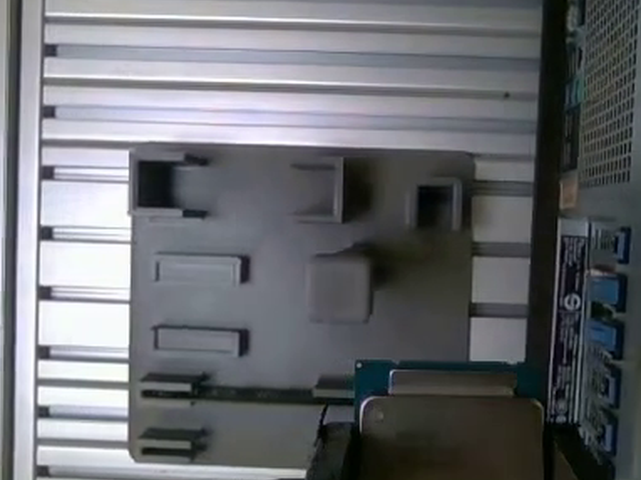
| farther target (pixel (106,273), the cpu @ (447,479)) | pixel (106,273) |
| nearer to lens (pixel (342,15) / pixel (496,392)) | pixel (496,392) |
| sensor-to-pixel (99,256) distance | 45.2 cm |
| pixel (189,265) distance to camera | 42.6 cm |
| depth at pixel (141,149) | 40.2 cm |
